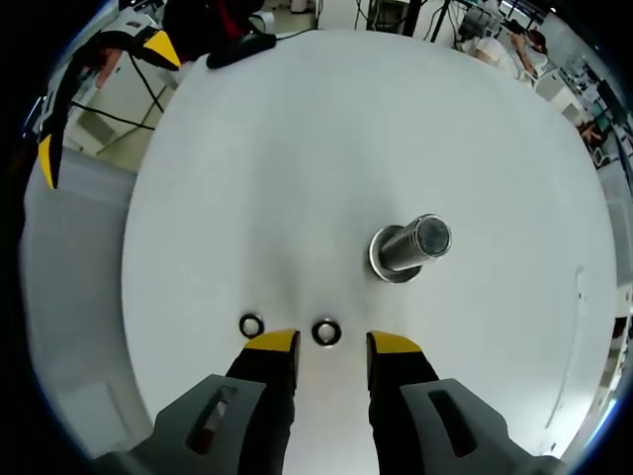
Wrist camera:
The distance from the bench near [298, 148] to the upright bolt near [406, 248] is 12 cm.
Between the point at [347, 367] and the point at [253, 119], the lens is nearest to the point at [347, 367].
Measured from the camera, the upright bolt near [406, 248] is 8 cm away.
